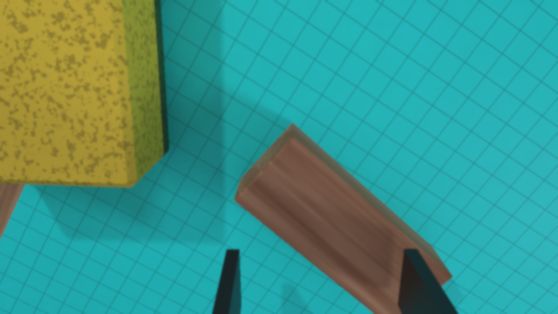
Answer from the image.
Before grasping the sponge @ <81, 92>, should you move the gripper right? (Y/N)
N

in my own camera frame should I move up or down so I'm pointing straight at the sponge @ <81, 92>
up

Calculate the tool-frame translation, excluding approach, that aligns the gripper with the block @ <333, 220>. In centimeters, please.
right 0.4 / up 1.8

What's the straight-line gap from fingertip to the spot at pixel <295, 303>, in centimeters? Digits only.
4.3

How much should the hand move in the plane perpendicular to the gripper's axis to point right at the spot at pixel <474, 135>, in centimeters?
right 5.7 / up 4.1

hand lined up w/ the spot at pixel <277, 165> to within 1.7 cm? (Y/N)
N

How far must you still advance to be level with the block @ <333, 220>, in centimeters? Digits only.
0.6

